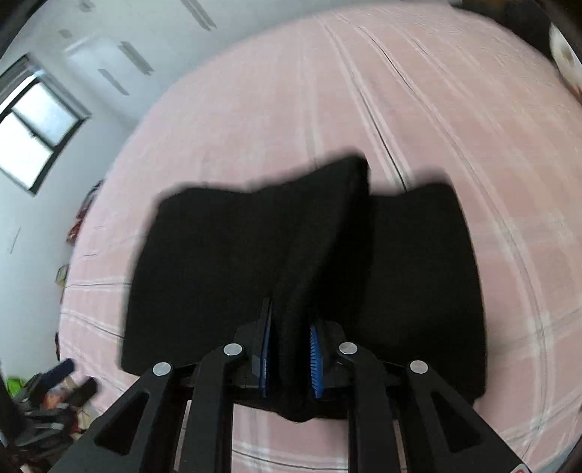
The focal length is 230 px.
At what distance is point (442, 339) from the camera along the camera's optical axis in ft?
0.413

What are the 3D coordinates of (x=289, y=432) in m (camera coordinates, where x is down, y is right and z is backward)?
(0.166, -0.002, -0.145)

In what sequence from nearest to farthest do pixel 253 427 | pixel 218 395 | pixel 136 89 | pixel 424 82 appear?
1. pixel 218 395
2. pixel 253 427
3. pixel 424 82
4. pixel 136 89

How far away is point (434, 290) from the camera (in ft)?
0.469

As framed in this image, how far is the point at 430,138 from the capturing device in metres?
0.221

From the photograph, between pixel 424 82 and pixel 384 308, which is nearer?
pixel 384 308

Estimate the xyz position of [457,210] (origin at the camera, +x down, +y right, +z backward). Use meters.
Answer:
(-0.025, 0.147, -0.165)

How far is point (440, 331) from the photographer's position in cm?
12.9

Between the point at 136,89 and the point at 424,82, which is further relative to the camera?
the point at 136,89

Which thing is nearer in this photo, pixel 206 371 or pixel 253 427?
pixel 206 371

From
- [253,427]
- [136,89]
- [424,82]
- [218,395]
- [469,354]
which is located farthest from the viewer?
[136,89]

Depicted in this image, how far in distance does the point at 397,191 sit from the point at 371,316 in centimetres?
11.2

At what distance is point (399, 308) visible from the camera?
148 millimetres

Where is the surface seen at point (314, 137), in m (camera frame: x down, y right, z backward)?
(-0.128, 0.030, -0.278)

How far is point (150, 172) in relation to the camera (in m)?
0.446

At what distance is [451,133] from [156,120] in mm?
851

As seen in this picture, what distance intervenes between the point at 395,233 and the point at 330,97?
0.255m

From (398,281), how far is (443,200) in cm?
8.8

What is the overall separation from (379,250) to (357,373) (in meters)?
0.121

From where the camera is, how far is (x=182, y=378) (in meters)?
0.065

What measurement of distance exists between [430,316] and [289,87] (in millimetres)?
420

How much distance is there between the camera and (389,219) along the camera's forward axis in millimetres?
180

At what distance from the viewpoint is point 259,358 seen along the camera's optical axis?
0.247 ft
